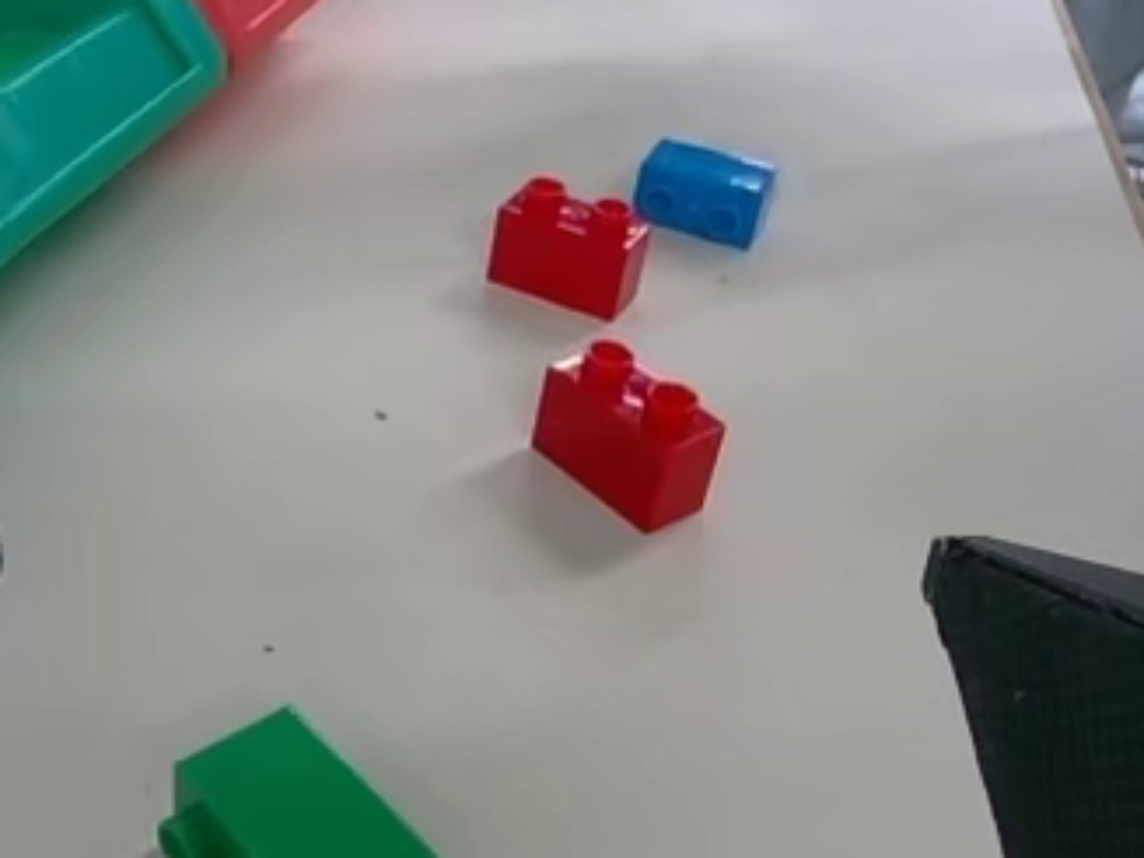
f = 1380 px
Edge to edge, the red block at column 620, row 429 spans 0.034 m.
